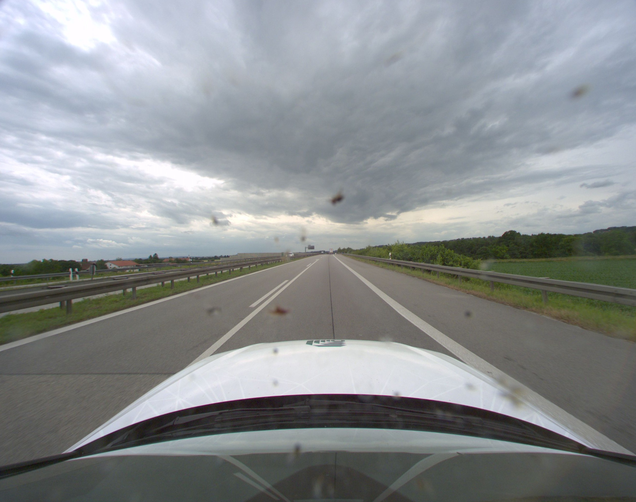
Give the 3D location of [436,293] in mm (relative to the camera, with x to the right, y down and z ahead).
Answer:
(3966, 1509, 8305)

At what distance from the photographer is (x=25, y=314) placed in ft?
20.6

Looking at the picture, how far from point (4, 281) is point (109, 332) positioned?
89.4 ft

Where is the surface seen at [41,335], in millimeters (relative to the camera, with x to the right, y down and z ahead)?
(-5354, 1610, 4532)

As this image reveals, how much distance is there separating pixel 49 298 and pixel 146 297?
2807 millimetres

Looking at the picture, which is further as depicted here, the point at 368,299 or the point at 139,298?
the point at 139,298

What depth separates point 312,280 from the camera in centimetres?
1272

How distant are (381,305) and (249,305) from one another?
3.74m

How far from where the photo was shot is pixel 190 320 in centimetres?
539

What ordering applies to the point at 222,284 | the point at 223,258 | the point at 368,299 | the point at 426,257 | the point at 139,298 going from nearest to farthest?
the point at 368,299 < the point at 139,298 < the point at 222,284 < the point at 426,257 < the point at 223,258

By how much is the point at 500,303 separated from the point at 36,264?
49.1m

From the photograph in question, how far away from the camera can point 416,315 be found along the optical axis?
562 centimetres

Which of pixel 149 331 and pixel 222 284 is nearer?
pixel 149 331

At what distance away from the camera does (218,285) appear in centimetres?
1101

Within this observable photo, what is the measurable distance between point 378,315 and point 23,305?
292 inches

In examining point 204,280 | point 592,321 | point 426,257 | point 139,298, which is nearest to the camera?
point 592,321

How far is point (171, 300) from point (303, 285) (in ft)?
16.4

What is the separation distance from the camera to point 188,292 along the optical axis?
9.37 metres

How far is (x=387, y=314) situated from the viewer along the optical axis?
5.77 metres

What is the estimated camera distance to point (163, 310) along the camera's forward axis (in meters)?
6.41

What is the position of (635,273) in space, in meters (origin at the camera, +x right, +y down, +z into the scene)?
(86.38, 6.56, 65.73)

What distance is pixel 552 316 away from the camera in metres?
5.18

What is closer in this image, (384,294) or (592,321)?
(592,321)
